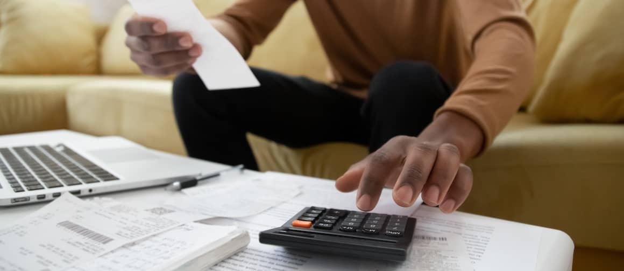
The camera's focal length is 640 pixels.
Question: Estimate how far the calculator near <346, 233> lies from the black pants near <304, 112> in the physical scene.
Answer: roughly 54.1 centimetres

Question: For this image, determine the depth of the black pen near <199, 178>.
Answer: It's 84.7 centimetres away.

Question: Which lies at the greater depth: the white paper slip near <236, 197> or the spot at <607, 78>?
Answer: That would be the spot at <607, 78>.

